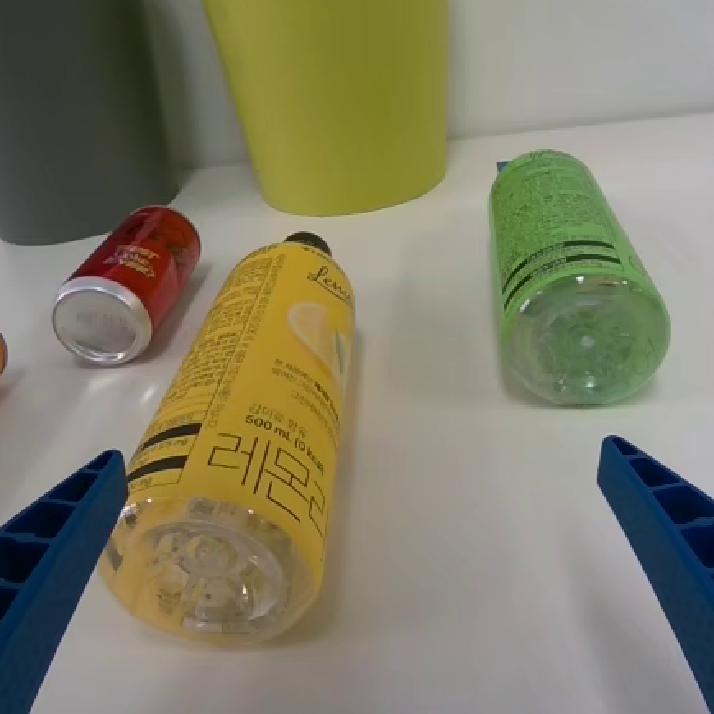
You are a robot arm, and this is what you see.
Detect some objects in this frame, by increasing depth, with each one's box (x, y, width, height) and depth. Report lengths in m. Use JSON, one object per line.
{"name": "yellow plastic bottle", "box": [100, 233, 255, 412], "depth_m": 0.173}
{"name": "green plastic bottle", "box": [489, 151, 181, 254], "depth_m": 0.244}
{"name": "red can", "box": [53, 207, 147, 159], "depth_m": 0.325}
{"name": "red object", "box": [71, 207, 129, 128], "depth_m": 0.364}

